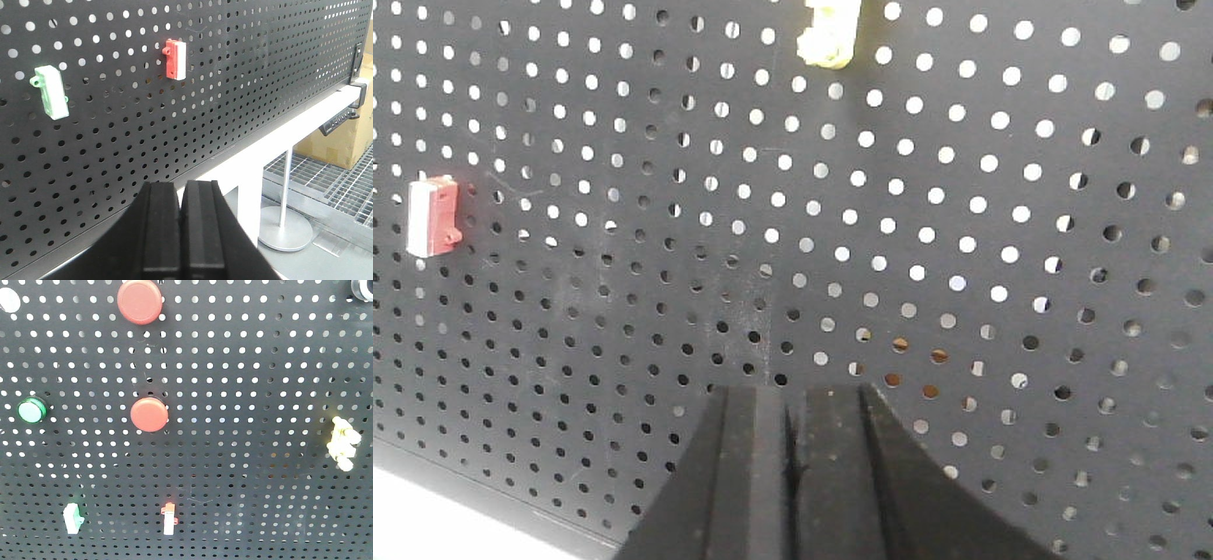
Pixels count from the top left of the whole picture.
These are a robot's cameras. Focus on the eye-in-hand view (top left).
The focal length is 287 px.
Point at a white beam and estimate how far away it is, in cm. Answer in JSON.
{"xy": [303, 125], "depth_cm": 53.4}
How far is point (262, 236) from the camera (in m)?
1.315
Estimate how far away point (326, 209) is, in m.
1.316
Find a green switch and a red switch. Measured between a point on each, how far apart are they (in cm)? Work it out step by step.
Green switch: pixel (51, 90), depth ~ 21.4 cm
Red switch: pixel (175, 58), depth ~ 28.5 cm
Gap in the image plane ~ 10.0 cm
Depth gap = 28.5 - 21.4 = 7.1 cm
Distance = sqrt(gap in the image plane**2 + depth gap**2) = sqrt(10.0**2 + 7.1**2) = 12.3 cm
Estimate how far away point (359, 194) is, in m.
1.351
